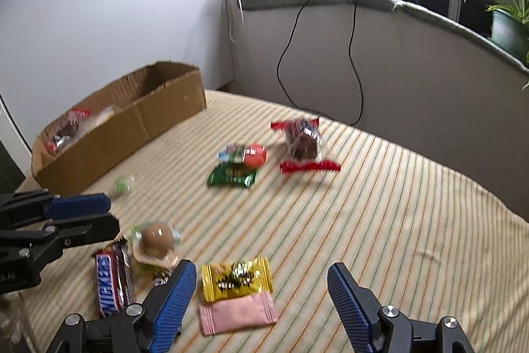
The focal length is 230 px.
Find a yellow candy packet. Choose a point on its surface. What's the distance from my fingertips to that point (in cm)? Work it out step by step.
Where the fingertips would meet: at (261, 268), depth ≈ 12.9 cm
Yellow candy packet: at (224, 280), depth ≈ 14.7 cm
Ahead = object depth − fingertip depth = 14.7 − 12.9 = 1.8 cm
Right of the fingertips ≈ -2.5 cm
Down from the fingertips ≈ 1.4 cm
Distance = √(ahead² + right² + down²) = √(1.8² + (-2.5)² + 1.4²) = 3.4 cm
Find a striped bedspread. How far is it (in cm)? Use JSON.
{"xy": [419, 235], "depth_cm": 16.1}
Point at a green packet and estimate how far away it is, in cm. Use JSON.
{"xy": [225, 175], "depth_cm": 21.1}
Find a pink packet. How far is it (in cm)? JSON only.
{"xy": [250, 310], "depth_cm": 13.7}
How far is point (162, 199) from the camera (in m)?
0.204
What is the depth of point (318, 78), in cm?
50.3
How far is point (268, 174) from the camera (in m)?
0.215
